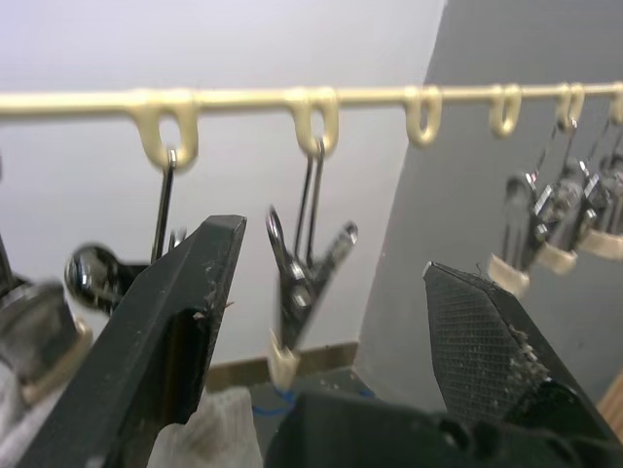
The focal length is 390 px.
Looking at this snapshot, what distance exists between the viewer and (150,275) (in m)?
0.07

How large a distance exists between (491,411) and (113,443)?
0.219ft

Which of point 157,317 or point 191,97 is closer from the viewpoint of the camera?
point 157,317

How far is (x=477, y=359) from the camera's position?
7.9 centimetres

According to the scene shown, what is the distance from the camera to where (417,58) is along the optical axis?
0.84 metres

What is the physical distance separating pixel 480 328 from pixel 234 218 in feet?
0.21

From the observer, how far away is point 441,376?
8.9 centimetres

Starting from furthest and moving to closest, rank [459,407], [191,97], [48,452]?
1. [191,97]
2. [459,407]
3. [48,452]

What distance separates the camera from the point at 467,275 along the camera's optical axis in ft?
0.31

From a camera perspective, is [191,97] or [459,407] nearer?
[459,407]

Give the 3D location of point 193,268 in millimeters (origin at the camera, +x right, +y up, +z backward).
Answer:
(-22, -7, -73)

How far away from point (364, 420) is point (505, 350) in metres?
0.04

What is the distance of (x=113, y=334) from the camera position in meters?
0.07

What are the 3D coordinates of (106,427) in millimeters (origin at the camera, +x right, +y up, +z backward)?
(-34, -32, -62)

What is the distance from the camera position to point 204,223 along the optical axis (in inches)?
3.55

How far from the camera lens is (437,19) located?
82.7 cm
